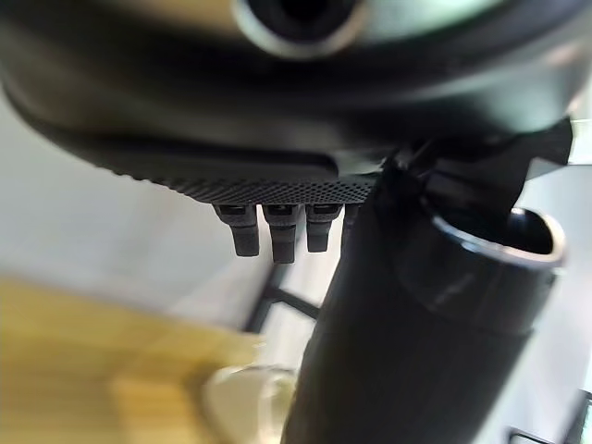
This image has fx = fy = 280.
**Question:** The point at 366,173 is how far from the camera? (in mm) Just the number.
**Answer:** 69

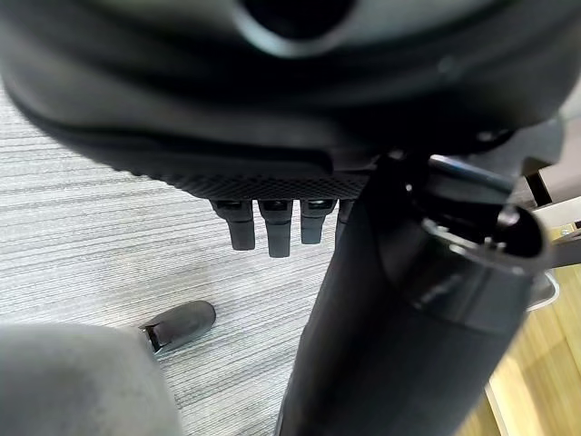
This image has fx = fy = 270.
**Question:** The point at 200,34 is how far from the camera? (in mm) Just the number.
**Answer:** 43

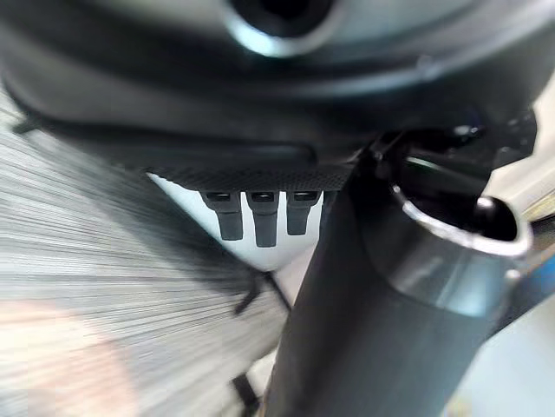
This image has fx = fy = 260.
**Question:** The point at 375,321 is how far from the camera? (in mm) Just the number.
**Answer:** 65

